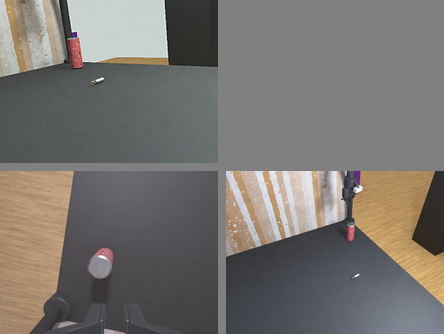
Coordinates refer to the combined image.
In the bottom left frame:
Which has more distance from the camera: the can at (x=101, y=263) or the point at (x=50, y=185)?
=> the point at (x=50, y=185)
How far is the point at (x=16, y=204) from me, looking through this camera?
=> 114.9 centimeters
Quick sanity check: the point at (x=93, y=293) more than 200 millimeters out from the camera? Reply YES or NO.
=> YES
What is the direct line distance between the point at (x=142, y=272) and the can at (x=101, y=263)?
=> 18.7 centimeters
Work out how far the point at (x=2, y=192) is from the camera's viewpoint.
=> 114.1 centimeters
